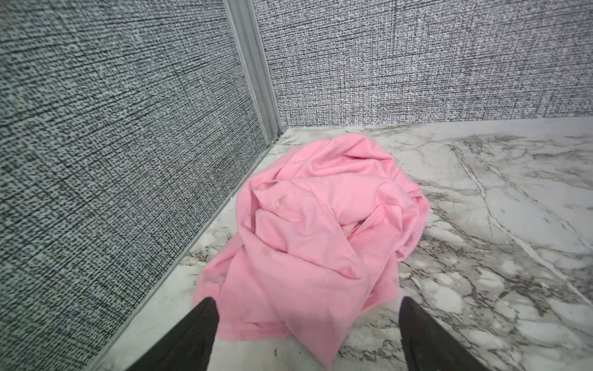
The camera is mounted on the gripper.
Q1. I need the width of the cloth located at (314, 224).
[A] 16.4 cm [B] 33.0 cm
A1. A

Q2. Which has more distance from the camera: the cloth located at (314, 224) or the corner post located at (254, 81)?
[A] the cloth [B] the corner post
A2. B

